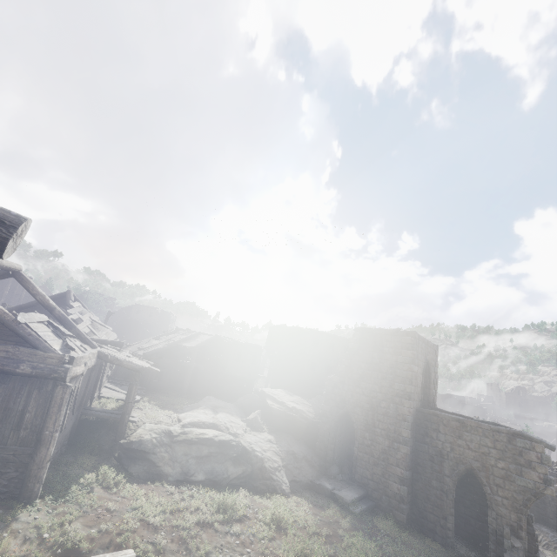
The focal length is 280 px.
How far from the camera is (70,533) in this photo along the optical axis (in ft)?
25.5

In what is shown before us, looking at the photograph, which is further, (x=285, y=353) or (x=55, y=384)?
(x=285, y=353)

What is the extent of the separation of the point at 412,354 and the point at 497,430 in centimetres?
529

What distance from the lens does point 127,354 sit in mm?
16156

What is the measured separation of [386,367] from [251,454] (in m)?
9.82

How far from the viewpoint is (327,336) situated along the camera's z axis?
34344 millimetres

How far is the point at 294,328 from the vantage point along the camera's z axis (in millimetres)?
35125

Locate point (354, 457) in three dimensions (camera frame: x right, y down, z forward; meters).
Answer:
(4.83, 11.35, 17.67)

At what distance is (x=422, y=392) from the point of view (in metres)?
18.1

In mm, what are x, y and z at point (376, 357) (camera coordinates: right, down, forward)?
(6636, 5338, 18875)

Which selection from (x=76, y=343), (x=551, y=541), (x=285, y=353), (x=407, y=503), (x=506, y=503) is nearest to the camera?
(x=76, y=343)

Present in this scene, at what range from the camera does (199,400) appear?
2309cm

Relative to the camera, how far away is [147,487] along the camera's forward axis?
11562mm

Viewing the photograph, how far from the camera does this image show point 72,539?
7680 millimetres

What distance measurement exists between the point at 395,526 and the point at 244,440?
8.59 metres

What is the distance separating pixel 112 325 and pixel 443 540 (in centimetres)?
6061

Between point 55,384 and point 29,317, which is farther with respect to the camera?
point 29,317

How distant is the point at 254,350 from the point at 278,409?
914 centimetres

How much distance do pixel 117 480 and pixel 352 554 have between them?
9549 mm

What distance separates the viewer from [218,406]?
65.8 ft

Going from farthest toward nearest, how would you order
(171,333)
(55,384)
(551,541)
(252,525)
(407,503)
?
(171,333) → (551,541) → (407,503) → (252,525) → (55,384)

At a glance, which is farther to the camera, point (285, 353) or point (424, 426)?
point (285, 353)

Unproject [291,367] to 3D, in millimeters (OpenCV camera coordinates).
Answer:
(1635, 10811, 33750)
